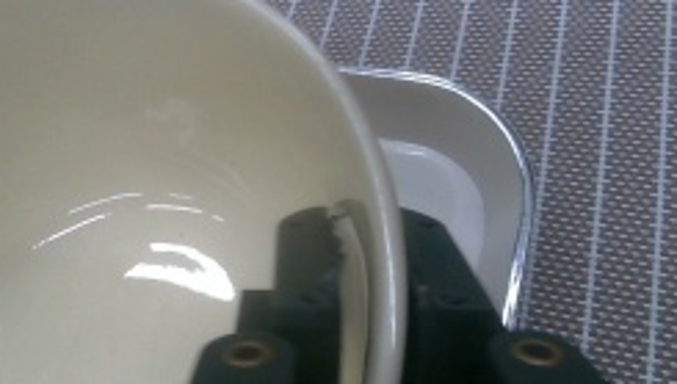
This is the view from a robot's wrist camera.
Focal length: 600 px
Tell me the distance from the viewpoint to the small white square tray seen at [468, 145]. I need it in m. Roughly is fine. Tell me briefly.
Roughly 0.15 m from the viewpoint.
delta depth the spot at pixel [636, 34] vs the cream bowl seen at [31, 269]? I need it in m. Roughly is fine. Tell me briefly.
Roughly 0.04 m.
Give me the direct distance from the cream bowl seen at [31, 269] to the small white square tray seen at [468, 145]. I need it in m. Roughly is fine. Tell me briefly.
Approximately 0.10 m.
